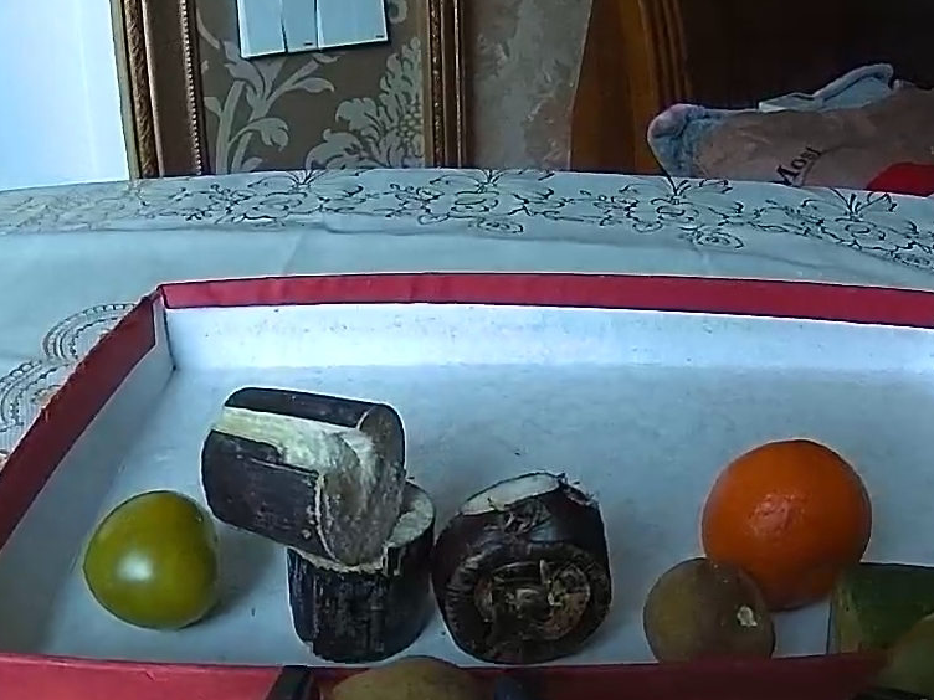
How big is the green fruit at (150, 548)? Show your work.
Actual span ≈ 3.3 cm
Edge pixels: (150, 492), (150, 627)
Apparent span = 627 − 492 = 135 px
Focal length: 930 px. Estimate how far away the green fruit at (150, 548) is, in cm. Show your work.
Depth = focal length × actual span ÷ apparent span = 930 × 3.3 ÷ 135 = 22.7 cm
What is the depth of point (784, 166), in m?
0.971
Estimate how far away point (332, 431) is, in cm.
18.9
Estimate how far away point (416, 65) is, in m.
0.991
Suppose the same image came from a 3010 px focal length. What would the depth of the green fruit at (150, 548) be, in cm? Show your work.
Depth = focal length × actual span ÷ apparent span = 3010 × 3.3 ÷ 135 = 73.6 cm
